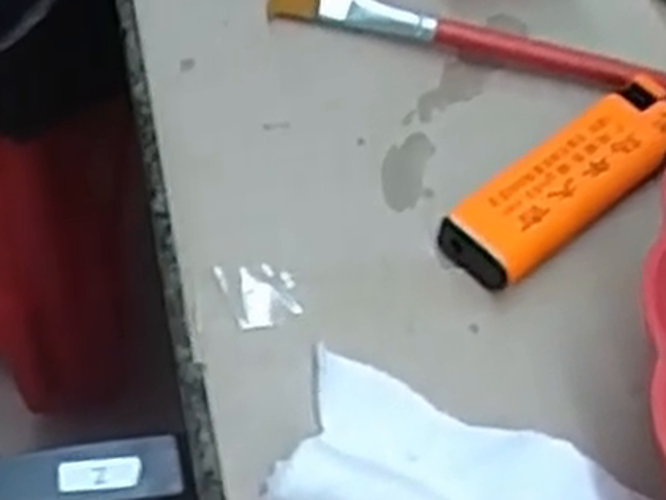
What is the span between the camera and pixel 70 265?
0.93 meters

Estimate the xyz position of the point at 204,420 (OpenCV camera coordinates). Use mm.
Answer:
(-30, 40, 292)

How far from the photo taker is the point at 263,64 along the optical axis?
13.69 inches

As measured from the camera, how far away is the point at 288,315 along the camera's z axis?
0.30 metres

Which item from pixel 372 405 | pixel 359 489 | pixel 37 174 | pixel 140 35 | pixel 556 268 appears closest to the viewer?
pixel 359 489

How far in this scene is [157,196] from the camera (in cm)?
32.5

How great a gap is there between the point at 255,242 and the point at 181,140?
4.0 cm

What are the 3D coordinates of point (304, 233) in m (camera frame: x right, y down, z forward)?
(-0.007, -0.004, 0.319)

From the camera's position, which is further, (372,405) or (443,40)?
(443,40)

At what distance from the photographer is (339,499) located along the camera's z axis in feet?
0.86

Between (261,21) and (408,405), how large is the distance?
126 millimetres

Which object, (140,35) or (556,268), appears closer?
(556,268)

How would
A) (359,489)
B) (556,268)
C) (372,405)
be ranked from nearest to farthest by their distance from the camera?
(359,489), (372,405), (556,268)

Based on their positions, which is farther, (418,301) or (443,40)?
(443,40)

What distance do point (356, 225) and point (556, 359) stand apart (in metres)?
0.06

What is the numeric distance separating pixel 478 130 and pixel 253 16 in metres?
0.07

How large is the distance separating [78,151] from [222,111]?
55.6cm

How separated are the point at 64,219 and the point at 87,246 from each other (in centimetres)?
2.9

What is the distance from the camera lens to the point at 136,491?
0.31 metres

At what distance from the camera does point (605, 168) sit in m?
0.33

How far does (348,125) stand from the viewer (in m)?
0.34

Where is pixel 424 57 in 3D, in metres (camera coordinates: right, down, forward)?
(0.026, -0.055, 0.356)

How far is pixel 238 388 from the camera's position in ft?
0.95
